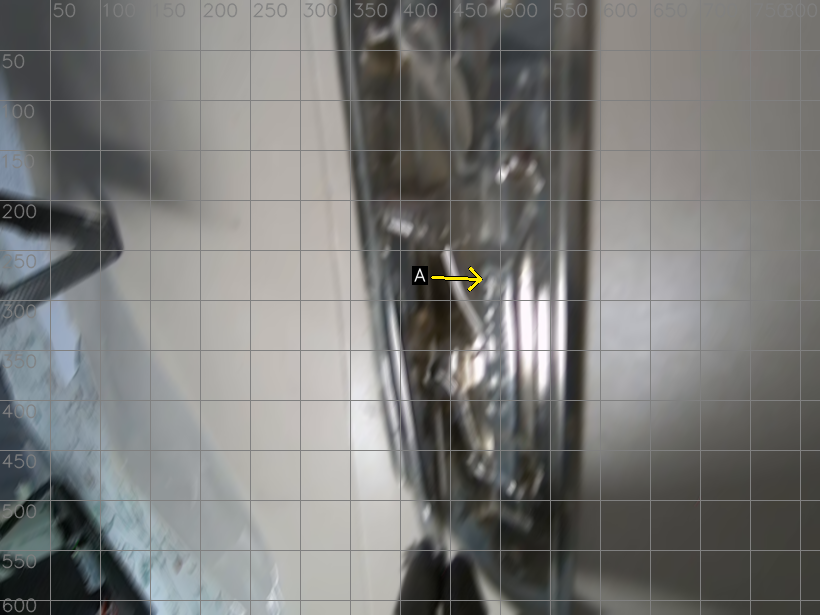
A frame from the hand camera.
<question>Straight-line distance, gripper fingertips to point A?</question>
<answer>The fingertips are 5.9 centimetres from point A.</answer>
